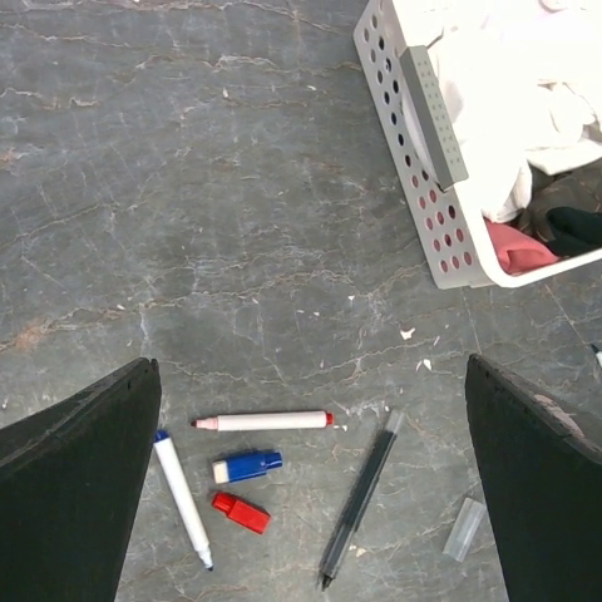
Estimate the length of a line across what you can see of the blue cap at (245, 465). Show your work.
Real size ~ 4.1 cm
Edges: (213, 474), (281, 457)
Apparent size = sqrt((281 - 213)**2 + (474 - 457)**2) = 70 px
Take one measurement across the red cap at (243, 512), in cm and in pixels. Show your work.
Real size ~ 3.6 cm
Edges: (213, 496), (267, 525)
Apparent size = sqrt((267 - 213)**2 + (525 - 496)**2) = 61 px
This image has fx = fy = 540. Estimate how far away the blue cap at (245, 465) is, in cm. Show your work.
Depth = focal length * real size / apparent size = 540 * 4.1 / 70 = 31.6 cm
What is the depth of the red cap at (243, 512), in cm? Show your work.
Depth = focal length * real size / apparent size = 540 * 3.6 / 61 = 31.9 cm
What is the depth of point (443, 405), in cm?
37.0
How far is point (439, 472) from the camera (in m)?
0.364
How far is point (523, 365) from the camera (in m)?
0.392
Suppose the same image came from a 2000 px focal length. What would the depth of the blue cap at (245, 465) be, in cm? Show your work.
Depth = focal length * real size / apparent size = 2000 * 4.1 / 70 = 117.1 cm
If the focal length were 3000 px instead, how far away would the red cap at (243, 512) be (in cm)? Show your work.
Depth = focal length * real size / apparent size = 3000 * 3.6 / 61 = 177.0 cm
